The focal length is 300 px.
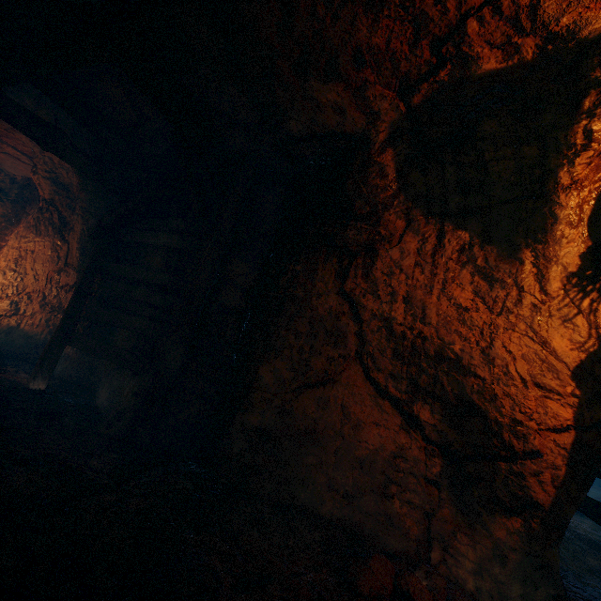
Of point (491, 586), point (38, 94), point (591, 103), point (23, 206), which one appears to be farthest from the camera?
point (23, 206)

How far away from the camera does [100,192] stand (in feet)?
20.4

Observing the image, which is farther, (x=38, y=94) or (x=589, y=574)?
(x=38, y=94)

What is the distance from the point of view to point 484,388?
3020mm

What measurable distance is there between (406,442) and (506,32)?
387cm

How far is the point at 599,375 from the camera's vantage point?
2820mm

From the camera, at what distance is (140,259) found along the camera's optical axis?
5762mm

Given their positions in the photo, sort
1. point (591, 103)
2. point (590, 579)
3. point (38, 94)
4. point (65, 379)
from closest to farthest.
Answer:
point (591, 103) → point (590, 579) → point (38, 94) → point (65, 379)

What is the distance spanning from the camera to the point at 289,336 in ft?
13.0

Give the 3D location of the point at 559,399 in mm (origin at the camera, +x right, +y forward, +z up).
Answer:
(2433, 2826, -932)

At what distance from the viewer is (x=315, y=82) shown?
3287 millimetres

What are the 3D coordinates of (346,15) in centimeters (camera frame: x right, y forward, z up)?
(40, 261, 247)

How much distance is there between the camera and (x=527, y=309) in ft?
9.96

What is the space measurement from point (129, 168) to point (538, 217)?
20.9 feet

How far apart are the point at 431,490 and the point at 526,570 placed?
93 cm

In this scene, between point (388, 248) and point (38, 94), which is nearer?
point (388, 248)

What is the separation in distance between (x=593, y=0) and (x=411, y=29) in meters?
1.20

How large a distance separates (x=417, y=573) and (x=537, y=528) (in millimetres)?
1189

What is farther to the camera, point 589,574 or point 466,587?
point 589,574

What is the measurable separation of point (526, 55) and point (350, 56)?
1.49 m

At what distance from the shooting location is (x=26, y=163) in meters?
7.81

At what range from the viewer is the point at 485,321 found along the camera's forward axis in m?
3.18

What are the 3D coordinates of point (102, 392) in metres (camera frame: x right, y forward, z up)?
(-3.39, 5.16, -1.59)
